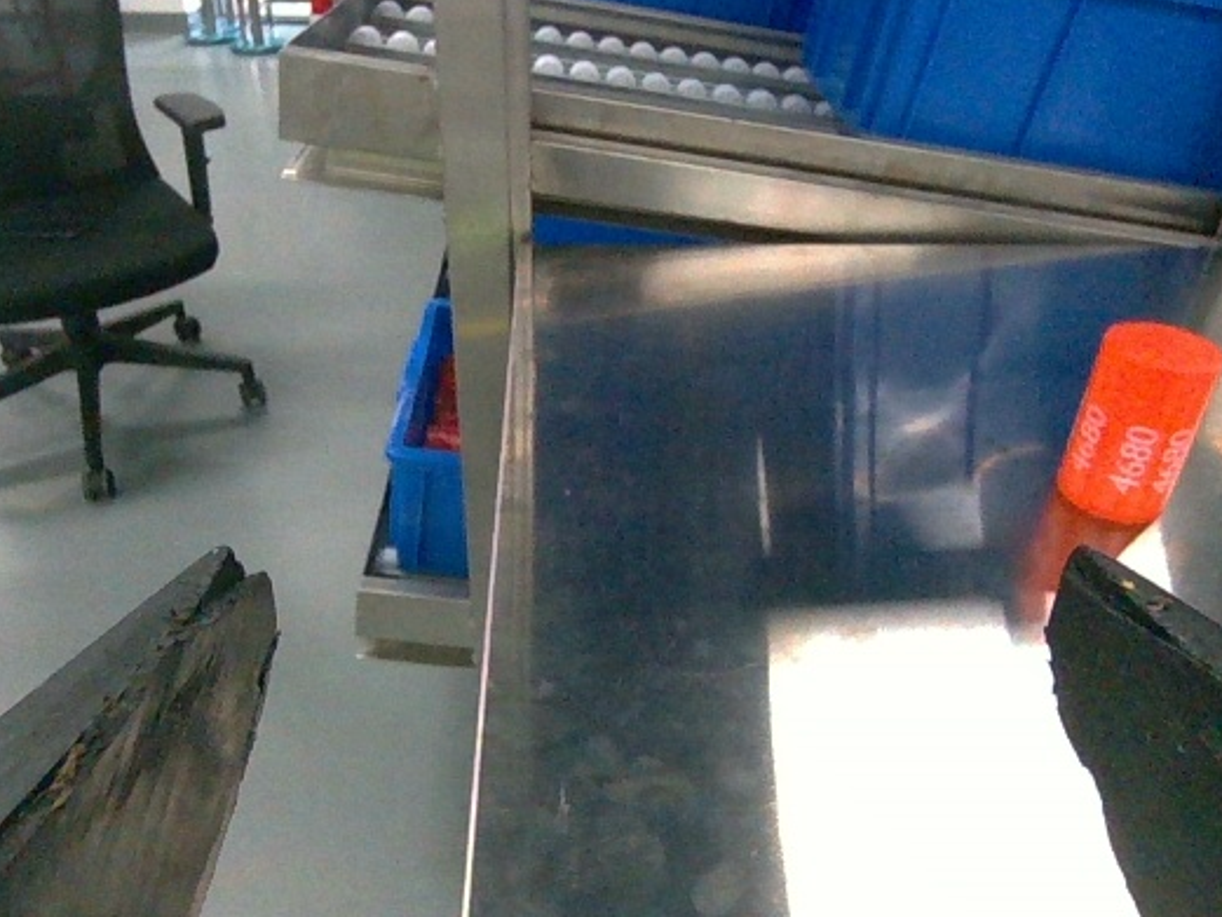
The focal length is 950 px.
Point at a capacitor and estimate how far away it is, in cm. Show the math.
Location: (1141, 420)
Endpoints: (1107, 521), (1171, 327)
Span in the image = sqrt((1171 - 1107)**2 + (521 - 327)**2) = 204 px
Actual span ~ 9.3 cm
Distance = focal length * actual span / span in the image = 950 * 9.3 / 204 = 43.3 cm
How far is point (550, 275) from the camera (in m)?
0.66
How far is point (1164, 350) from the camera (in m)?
0.41
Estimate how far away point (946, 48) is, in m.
0.76
